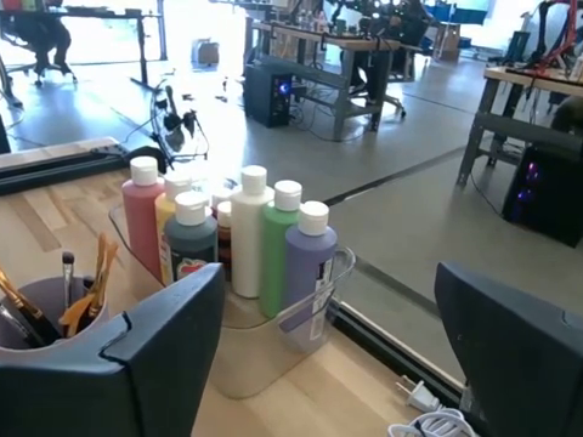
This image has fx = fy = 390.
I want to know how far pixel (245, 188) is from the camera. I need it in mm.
430 mm or so.
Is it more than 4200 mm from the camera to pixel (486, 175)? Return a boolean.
false
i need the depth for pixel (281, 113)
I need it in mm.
Roughly 3606 mm from the viewpoint.
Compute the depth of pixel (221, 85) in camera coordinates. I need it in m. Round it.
It's roughly 4.61 m from the lens.
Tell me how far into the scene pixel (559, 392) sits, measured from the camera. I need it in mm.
The depth is 63 mm.
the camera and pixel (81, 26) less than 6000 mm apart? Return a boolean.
true
